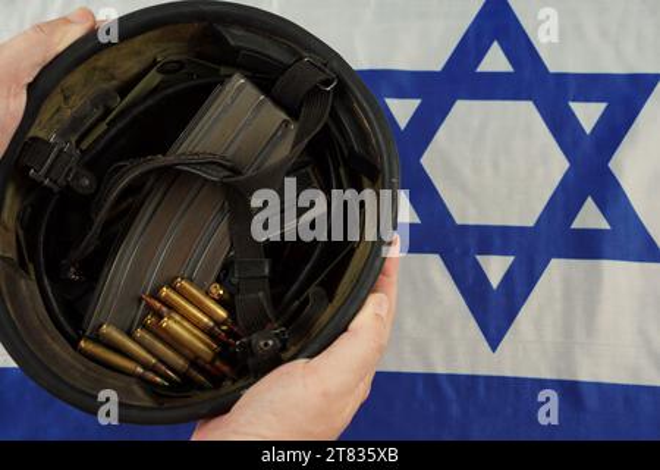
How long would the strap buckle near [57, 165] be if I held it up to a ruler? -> 46mm
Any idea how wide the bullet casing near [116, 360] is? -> 8mm
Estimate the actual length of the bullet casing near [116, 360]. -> 56mm
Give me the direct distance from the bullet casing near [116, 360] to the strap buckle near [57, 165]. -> 116mm
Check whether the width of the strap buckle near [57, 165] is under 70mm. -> yes
